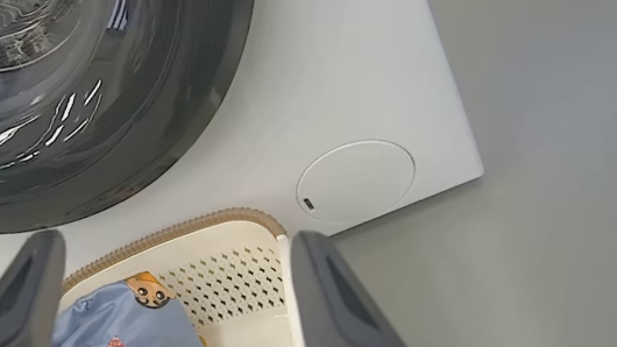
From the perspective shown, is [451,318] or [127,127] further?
[451,318]

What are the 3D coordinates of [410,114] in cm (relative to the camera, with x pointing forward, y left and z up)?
(51.8, -8.2, 5.0)

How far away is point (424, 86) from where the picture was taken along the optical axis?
0.498 meters

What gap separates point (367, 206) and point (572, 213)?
166 millimetres

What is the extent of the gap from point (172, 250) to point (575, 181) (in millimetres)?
361

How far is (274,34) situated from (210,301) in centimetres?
29.5

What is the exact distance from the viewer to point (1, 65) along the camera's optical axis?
17.14 inches

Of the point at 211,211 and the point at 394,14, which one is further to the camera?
the point at 211,211

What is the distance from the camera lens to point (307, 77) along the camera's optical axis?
18.38 inches

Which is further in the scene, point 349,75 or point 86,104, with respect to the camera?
point 349,75

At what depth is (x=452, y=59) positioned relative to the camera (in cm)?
72.8

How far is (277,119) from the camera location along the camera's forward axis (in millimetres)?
490

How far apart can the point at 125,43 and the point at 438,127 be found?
282mm

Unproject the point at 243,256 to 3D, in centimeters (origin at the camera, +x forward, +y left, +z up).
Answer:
(55.1, 6.1, -7.9)

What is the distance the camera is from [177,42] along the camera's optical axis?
378 mm

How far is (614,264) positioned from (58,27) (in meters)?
0.467

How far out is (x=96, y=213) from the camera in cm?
48.1

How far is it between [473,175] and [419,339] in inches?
6.39

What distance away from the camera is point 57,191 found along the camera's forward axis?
0.446 meters

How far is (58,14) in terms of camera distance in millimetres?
412

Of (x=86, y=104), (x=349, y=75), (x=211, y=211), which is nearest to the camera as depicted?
(x=86, y=104)

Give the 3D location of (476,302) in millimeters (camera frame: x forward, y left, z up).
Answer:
(532, -135, -106)

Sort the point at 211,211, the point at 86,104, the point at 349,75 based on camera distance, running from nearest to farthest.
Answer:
the point at 86,104, the point at 349,75, the point at 211,211
